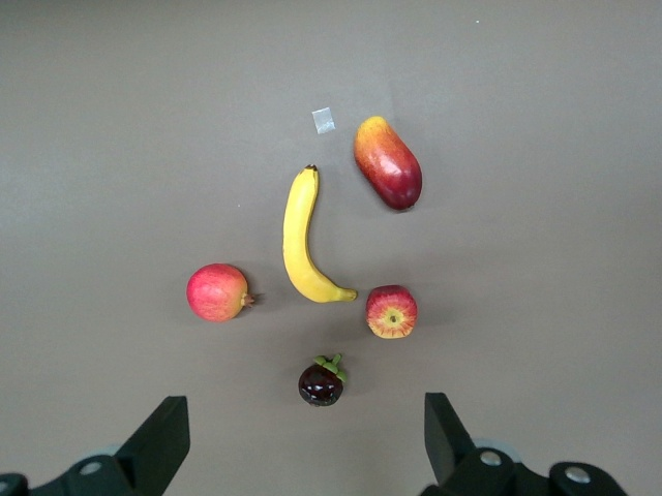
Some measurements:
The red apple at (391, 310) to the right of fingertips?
yes
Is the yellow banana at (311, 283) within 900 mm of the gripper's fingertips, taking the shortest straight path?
yes
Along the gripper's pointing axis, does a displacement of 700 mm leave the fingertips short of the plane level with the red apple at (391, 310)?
no
